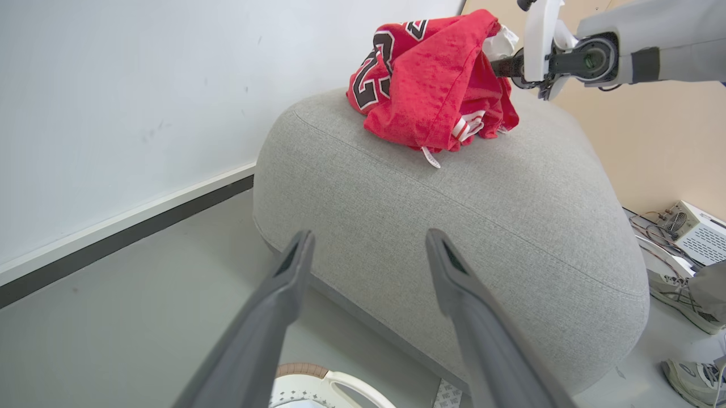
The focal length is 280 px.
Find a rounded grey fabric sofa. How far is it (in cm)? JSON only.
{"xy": [454, 215], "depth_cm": 32.2}
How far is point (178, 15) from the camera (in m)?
0.40
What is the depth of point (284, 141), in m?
0.39
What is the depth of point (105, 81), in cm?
36.6
